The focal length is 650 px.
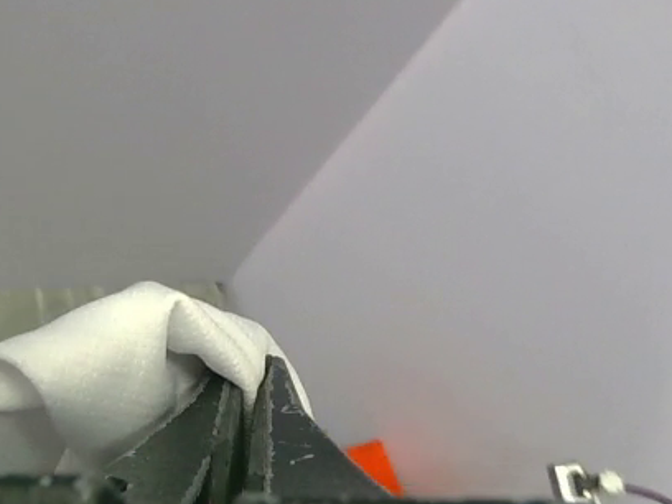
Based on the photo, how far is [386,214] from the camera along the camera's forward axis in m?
0.94

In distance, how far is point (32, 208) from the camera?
0.70 meters

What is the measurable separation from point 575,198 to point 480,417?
0.994ft

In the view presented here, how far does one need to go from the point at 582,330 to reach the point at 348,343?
0.33 meters

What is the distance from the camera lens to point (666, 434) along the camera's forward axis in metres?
0.74

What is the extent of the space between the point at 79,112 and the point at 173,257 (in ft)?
1.14

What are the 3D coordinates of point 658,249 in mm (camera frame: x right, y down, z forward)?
(356, -2, 744)

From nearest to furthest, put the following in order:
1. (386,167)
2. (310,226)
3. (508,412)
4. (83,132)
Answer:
(83,132) → (508,412) → (386,167) → (310,226)

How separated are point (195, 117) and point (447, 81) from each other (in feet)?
1.14

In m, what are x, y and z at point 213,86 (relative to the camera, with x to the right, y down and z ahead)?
(-0.139, -0.185, 0.727)

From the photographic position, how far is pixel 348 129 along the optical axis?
963 millimetres

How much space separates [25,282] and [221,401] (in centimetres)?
77.6

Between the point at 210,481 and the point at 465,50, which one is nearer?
the point at 210,481

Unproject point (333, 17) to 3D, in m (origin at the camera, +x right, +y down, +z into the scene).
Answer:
(-0.004, -0.268, 0.757)

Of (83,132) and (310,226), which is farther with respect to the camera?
(310,226)

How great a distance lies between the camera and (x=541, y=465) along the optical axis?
2.663 feet

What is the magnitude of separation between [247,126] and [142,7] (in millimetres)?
243

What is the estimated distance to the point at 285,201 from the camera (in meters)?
1.02

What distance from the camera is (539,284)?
81.8 cm

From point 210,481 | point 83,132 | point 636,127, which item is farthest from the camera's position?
point 636,127

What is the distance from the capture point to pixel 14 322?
0.74m

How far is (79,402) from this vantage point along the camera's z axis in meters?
0.12

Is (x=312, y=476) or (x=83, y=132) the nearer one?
(x=312, y=476)
